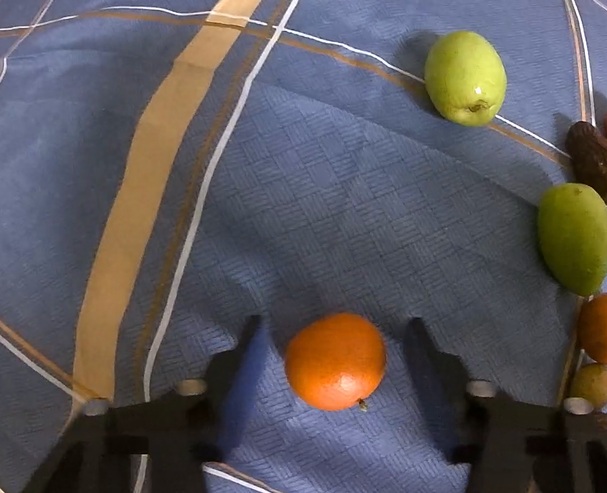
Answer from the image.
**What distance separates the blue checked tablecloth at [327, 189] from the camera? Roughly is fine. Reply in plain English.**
The range from the camera to the blue checked tablecloth at [327, 189] is 5 inches.

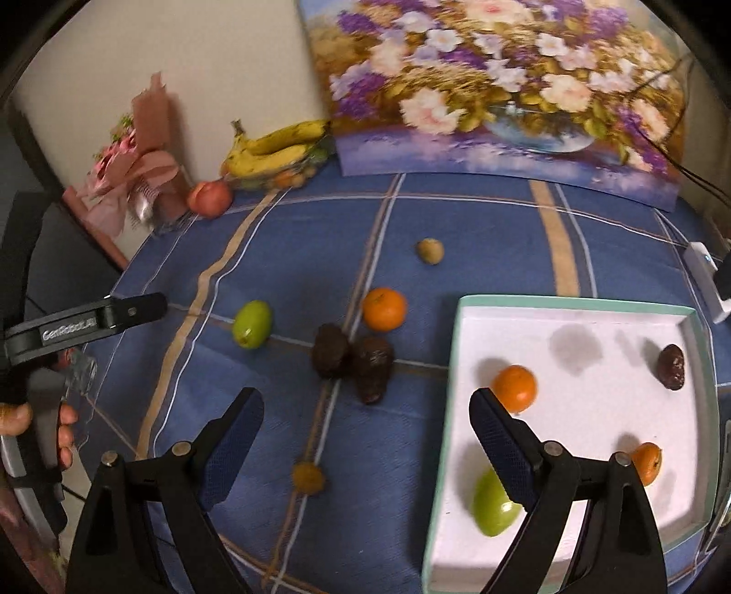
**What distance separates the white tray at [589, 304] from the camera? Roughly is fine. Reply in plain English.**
The range from the camera to the white tray at [589, 304] is 7 inches.

